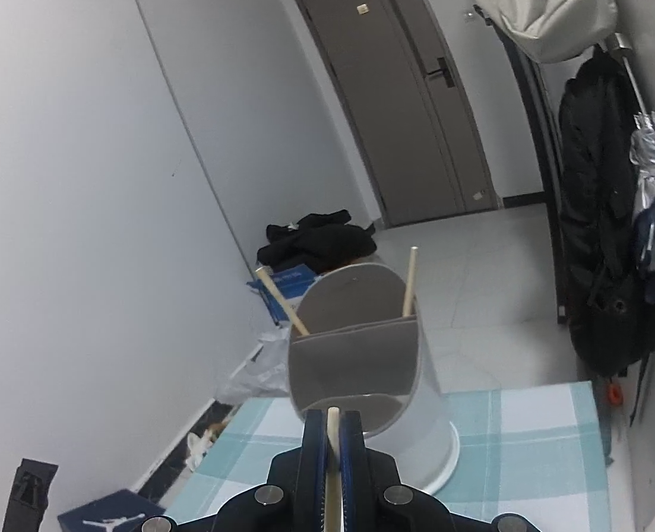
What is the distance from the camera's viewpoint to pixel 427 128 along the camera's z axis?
2328 millimetres

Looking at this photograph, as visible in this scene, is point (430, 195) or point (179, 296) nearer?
point (179, 296)

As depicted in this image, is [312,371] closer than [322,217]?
Yes

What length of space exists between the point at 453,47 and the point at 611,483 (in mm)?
2415

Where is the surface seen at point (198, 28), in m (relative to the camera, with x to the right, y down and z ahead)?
(-0.629, -1.212, 1.471)

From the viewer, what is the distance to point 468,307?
1.327m

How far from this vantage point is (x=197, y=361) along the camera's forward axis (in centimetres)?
119.1

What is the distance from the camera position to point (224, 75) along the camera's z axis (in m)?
1.596

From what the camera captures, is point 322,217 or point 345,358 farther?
point 322,217

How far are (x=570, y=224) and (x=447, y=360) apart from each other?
30.33 inches

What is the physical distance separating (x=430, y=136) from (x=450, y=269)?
3.661 feet

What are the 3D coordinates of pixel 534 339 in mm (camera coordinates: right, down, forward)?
(651, 210, 1003)

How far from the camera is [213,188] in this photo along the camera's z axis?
56.31 inches

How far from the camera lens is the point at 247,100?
172.6cm

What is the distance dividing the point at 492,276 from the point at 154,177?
140.8 centimetres

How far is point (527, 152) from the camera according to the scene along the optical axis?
208.3cm

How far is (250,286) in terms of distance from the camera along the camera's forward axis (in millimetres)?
1491

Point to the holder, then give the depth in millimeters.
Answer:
(354, 355), 279 millimeters
